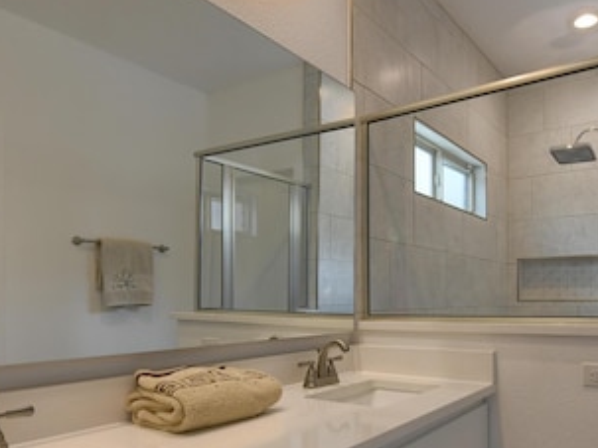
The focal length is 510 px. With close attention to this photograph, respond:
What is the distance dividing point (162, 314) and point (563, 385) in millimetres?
1021

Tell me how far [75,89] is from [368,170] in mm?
1045

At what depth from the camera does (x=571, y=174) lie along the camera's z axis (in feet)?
6.41

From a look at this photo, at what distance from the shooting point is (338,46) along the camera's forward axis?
1817 mm

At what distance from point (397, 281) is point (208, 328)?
2.69 ft

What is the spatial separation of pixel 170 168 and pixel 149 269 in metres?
0.23

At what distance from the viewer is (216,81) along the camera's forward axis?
1.34 metres

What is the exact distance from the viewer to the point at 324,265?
1.70 meters

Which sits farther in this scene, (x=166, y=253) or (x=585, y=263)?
(x=585, y=263)

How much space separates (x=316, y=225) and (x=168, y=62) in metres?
0.67

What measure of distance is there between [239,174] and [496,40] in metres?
0.73

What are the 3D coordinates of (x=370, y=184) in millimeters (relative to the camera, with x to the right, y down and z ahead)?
(270, -132, 1877)

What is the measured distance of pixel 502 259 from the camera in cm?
206

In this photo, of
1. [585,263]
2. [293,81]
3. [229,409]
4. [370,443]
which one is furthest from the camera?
[585,263]

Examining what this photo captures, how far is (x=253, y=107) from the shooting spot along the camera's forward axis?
1.45 m

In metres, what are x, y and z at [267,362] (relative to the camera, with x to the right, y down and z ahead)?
(-0.08, 0.40, 1.43)

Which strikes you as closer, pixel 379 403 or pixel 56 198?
pixel 56 198

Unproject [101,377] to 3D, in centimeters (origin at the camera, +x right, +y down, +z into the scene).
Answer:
(-39, 32, 104)

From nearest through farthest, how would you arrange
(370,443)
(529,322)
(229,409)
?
(370,443) < (229,409) < (529,322)

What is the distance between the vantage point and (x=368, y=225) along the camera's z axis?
73.0 inches

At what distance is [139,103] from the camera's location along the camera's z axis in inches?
46.6

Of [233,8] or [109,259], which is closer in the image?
[109,259]

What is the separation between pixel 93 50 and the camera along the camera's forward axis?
3.68 ft
